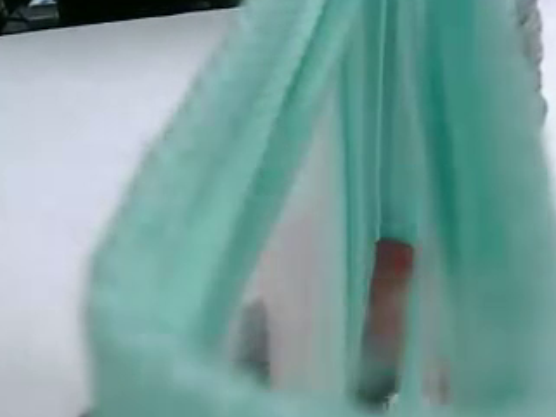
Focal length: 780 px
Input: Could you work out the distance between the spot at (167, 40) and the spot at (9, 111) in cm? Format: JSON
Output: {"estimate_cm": 10.0}
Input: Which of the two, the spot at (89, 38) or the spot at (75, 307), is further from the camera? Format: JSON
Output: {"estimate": "spot at (89, 38)"}
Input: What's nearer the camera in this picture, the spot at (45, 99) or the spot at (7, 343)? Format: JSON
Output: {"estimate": "spot at (7, 343)"}
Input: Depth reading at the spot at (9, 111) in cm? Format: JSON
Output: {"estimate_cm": 42.0}
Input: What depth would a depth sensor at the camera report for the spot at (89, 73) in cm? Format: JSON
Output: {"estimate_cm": 44.4}
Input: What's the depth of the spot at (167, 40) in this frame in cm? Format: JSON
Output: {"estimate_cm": 46.4}
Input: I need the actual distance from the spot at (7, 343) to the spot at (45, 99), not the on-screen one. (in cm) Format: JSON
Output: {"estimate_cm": 16.1}
